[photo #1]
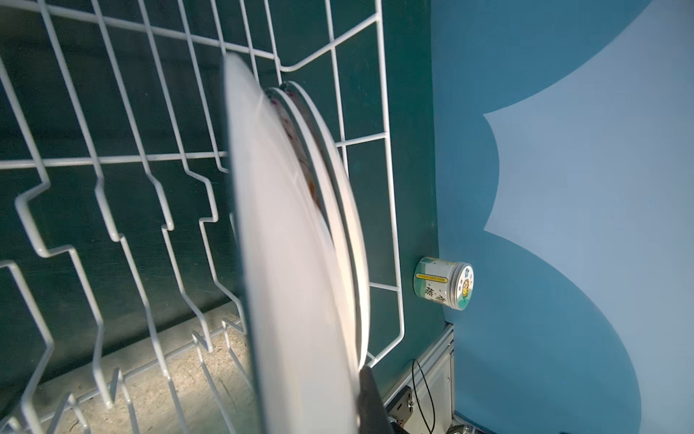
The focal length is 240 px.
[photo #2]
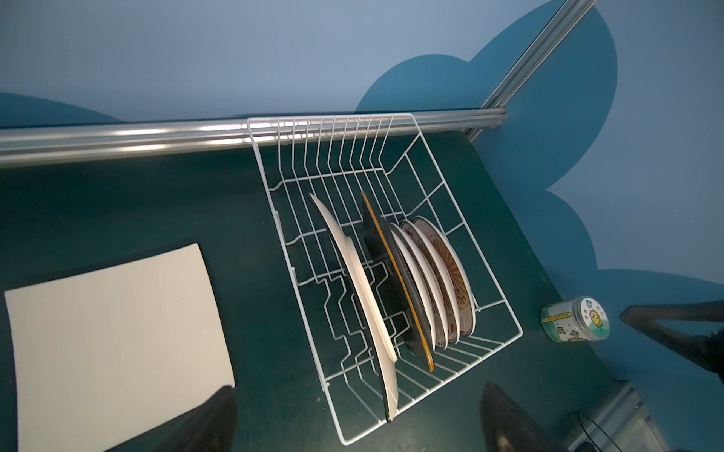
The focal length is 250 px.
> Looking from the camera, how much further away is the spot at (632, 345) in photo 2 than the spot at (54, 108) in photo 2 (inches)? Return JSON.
{"answer_in": 9.6}
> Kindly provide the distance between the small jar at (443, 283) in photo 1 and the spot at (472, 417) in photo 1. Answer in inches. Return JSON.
{"answer_in": 19.5}
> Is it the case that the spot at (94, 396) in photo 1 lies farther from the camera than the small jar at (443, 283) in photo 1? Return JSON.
{"answer": false}
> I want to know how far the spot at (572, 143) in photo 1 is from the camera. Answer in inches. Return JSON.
{"answer_in": 15.6}
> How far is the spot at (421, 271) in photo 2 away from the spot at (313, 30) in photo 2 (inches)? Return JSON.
{"answer_in": 14.4}
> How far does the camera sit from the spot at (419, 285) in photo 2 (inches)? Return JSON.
{"answer_in": 11.7}
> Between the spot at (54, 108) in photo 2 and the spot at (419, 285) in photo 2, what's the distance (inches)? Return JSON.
{"answer_in": 20.2}
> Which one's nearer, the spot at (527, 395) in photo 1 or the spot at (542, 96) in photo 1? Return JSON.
{"answer": "spot at (542, 96) in photo 1"}
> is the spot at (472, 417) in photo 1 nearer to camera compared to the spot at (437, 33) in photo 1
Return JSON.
{"answer": false}
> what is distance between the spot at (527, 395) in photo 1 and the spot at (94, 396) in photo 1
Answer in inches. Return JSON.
{"answer_in": 29.9}
